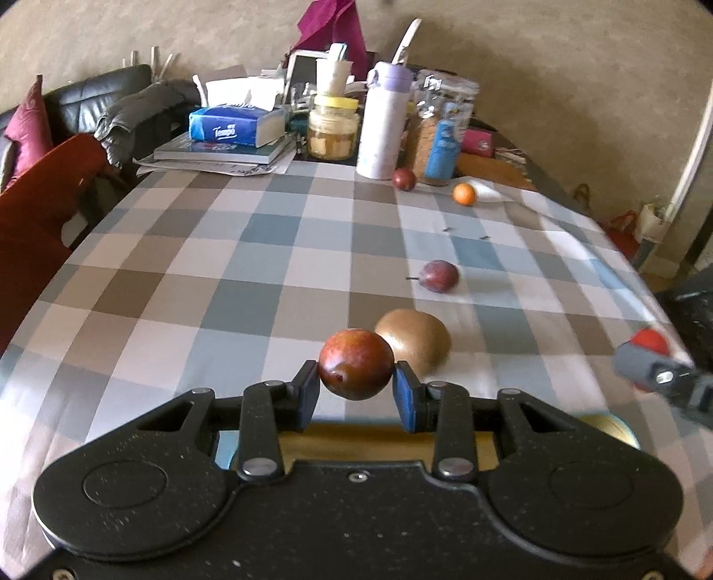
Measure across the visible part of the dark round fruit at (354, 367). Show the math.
Physical size ≈ 3.2 cm
Opposite edges: (347, 398), (364, 329)
Size in pixels = sqrt((364 - 347)^2 + (398 - 329)^2) = 71 px
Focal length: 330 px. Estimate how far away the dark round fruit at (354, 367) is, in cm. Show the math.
Distance = focal length * physical size / size in pixels = 330 * 3.2 / 71 = 14.9 cm
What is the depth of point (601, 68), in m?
1.164
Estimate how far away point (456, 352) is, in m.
0.287
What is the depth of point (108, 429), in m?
0.179
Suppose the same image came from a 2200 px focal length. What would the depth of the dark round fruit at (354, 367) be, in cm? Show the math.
Distance = focal length * physical size / size in pixels = 2200 * 3.2 / 71 = 99.2 cm
